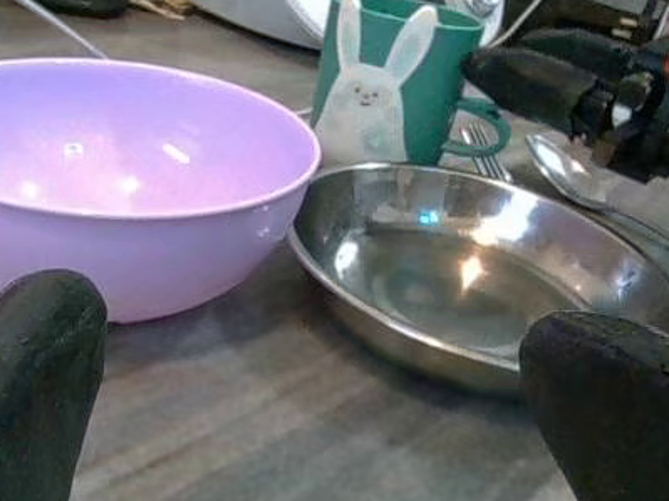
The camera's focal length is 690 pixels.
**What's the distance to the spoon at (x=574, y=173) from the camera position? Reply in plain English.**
In this image, the depth of the spoon at (x=574, y=173) is roughly 44.4cm.

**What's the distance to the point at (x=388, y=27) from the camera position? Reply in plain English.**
In this image, the depth of the point at (x=388, y=27) is roughly 32.8cm.

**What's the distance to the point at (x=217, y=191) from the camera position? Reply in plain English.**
In this image, the depth of the point at (x=217, y=191) is roughly 27.6cm.

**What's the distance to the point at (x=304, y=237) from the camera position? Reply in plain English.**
In this image, the depth of the point at (x=304, y=237) is roughly 26.9cm.

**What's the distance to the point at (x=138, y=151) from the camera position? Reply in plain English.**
In this image, the depth of the point at (x=138, y=151) is roughly 28.2cm.

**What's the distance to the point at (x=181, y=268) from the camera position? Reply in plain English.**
In this image, the depth of the point at (x=181, y=268) is roughly 19.6cm.

